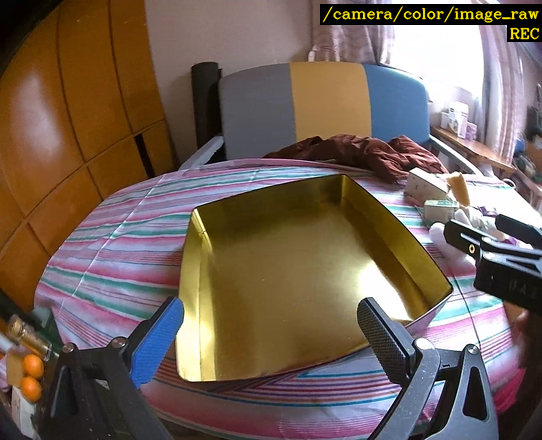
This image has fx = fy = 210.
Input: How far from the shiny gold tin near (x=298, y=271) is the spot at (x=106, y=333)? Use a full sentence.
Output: The Euclidean distance from the spot at (x=106, y=333) to the shiny gold tin near (x=298, y=271) measures 305 millimetres.
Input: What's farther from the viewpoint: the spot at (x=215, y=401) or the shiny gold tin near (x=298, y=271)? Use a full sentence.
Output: Ranking the spot at (x=215, y=401) and the shiny gold tin near (x=298, y=271) by depth, the farther comes out as the shiny gold tin near (x=298, y=271).
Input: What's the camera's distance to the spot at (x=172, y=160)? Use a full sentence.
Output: Seen from the camera, the spot at (x=172, y=160) lies at a depth of 1274 millimetres.
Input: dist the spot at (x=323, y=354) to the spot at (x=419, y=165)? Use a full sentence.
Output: The spot at (x=323, y=354) and the spot at (x=419, y=165) sit about 503 millimetres from each other.
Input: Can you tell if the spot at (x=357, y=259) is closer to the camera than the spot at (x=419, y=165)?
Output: Yes
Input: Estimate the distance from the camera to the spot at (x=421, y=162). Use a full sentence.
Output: Along the camera's viewing axis, the spot at (x=421, y=162) is 414 millimetres out.
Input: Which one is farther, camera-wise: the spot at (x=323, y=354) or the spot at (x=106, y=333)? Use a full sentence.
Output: Between the spot at (x=323, y=354) and the spot at (x=106, y=333), the object deeper in the scene is the spot at (x=106, y=333).
